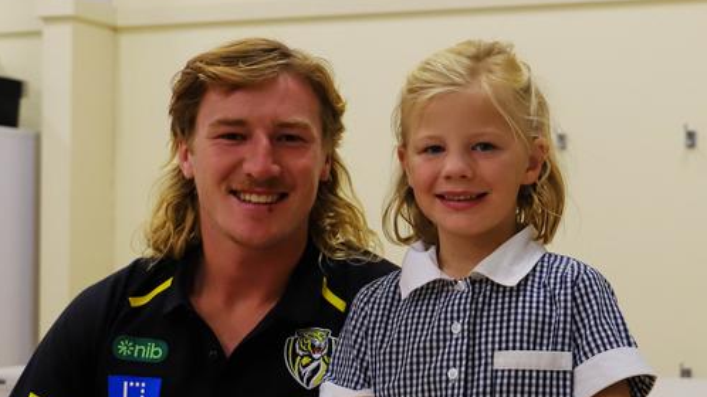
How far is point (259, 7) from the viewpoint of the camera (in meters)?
4.97

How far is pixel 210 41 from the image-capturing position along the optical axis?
5087 millimetres

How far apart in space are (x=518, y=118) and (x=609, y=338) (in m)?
0.29

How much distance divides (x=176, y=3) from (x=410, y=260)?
365cm

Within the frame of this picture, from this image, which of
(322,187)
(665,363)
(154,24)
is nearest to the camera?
(322,187)

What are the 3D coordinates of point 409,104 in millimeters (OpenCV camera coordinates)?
(71, -119, 1707)

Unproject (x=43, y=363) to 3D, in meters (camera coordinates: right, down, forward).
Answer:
(-0.45, 0.24, 1.97)

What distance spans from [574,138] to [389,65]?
0.73 m

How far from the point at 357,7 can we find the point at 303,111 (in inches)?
117

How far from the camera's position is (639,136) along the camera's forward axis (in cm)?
442

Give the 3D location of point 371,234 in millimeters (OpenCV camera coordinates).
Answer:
(28, 57, 2115)

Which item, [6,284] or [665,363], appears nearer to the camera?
[665,363]

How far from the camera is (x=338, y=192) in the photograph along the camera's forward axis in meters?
2.07

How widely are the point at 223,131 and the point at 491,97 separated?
434 millimetres

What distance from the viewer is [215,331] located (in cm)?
194

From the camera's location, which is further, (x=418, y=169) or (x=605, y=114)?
(x=605, y=114)

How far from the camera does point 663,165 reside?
4397 mm

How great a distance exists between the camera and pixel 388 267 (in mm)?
2018

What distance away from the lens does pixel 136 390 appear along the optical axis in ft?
6.29

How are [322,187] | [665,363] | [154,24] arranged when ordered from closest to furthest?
[322,187]
[665,363]
[154,24]

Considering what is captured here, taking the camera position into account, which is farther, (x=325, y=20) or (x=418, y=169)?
(x=325, y=20)

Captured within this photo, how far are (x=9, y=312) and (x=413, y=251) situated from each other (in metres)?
3.73

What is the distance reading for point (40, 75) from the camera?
537 centimetres
